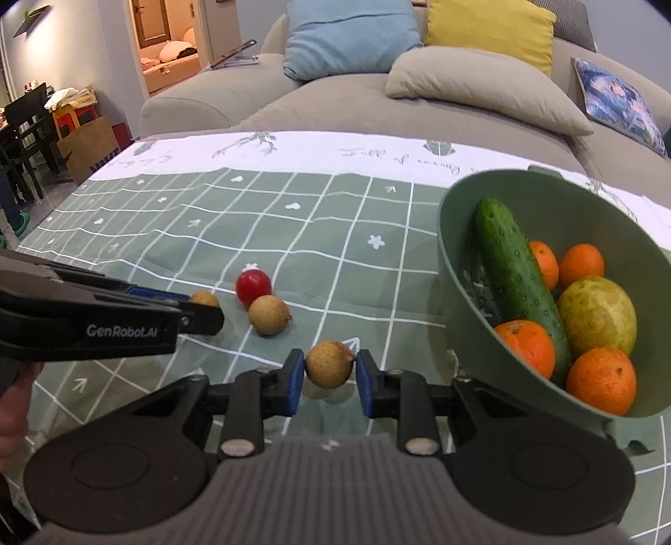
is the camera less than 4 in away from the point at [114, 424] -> yes
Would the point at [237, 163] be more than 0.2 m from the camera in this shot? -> yes
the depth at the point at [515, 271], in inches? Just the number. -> 6.6
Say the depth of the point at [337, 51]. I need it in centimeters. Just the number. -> 75.3
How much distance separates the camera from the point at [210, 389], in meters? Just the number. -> 0.088
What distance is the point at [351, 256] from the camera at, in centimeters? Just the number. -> 25.5
